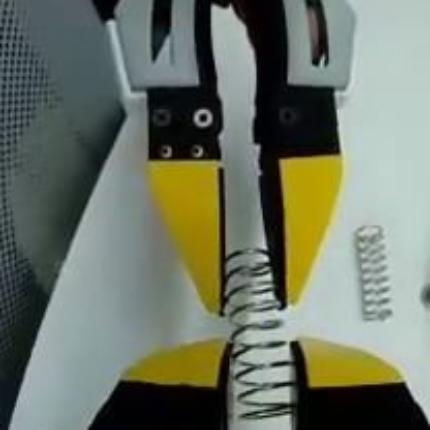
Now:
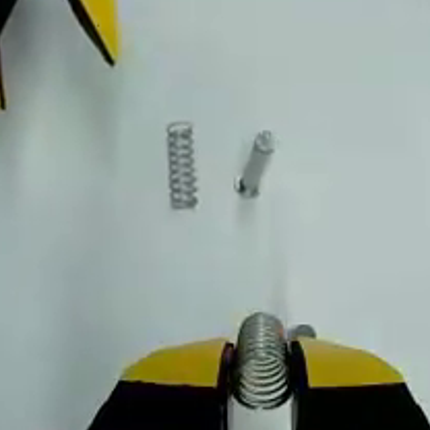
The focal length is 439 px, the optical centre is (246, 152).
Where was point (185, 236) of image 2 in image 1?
[374, 351]
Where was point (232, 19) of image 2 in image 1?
[403, 114]
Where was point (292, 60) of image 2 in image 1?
out of view
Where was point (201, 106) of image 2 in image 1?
[385, 207]
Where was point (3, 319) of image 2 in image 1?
out of view
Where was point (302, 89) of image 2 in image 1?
out of view
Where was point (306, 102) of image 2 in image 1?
out of view
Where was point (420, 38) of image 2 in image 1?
out of view
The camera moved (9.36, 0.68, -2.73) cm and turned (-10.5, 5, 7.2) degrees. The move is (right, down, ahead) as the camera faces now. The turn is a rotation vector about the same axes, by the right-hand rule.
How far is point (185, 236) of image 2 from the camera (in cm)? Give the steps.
Match in image 1: (374, 351)
Lens distortion: too large to triangulate
Depth by eye ≈ 25.1 cm
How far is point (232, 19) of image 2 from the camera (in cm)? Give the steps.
Match in image 1: (403, 114)
Lens distortion: too large to triangulate
Depth by eye ≈ 33.9 cm
